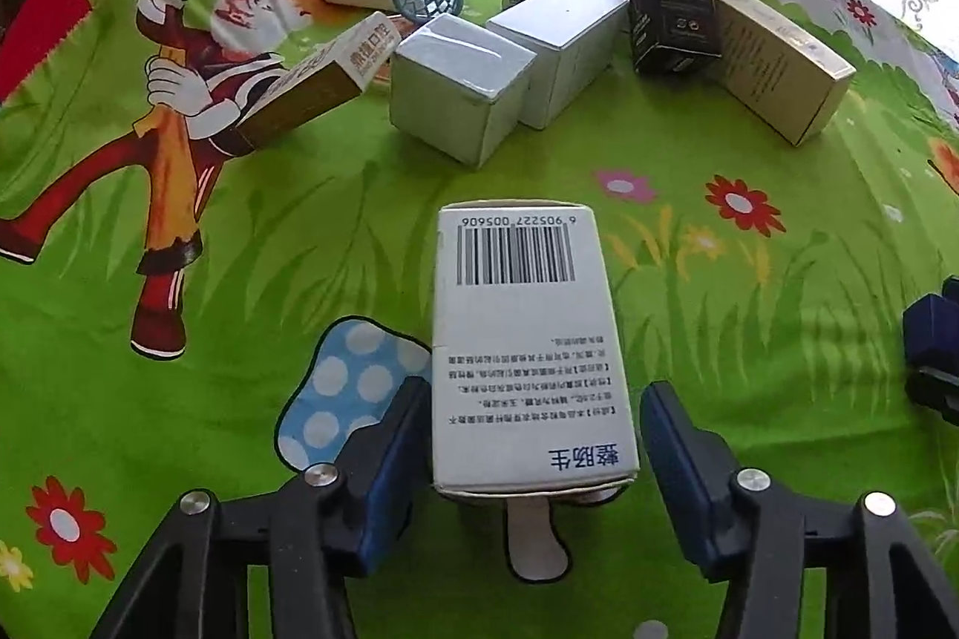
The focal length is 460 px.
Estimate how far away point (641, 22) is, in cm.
20.4
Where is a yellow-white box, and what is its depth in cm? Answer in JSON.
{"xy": [780, 64], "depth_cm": 19.5}
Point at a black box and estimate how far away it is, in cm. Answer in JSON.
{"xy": [669, 1], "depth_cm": 19.4}
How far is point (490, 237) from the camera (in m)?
0.11
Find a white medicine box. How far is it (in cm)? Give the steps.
Position in the image: (525, 342)
Edges: (433, 350), (619, 346)
Size in pixels = sqrt((619 - 433)^2 + (350 - 346)^2) = 186 px
Actual size: about 3.9 cm
Distance = focal length * actual size / size in pixels = 460 * 3.9 / 186 = 9.6 cm
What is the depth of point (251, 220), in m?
0.14
